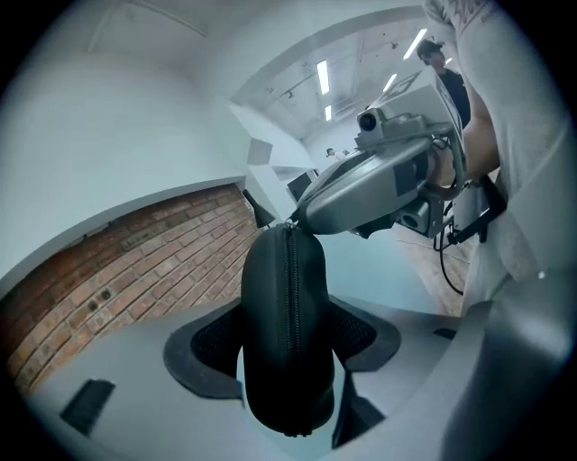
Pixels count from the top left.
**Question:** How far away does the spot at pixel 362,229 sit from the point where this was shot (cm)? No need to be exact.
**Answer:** The camera is 12 cm from the spot at pixel 362,229.

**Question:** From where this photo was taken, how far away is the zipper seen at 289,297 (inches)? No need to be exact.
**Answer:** Somewhere near 3 in.

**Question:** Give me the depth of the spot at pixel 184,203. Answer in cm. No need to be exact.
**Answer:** Depth: 68 cm.

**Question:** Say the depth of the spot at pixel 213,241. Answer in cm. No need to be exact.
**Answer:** About 76 cm from the camera.

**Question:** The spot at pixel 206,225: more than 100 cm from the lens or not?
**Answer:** No

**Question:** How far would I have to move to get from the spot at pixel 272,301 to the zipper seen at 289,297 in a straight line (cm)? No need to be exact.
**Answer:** They're about 1 cm apart.

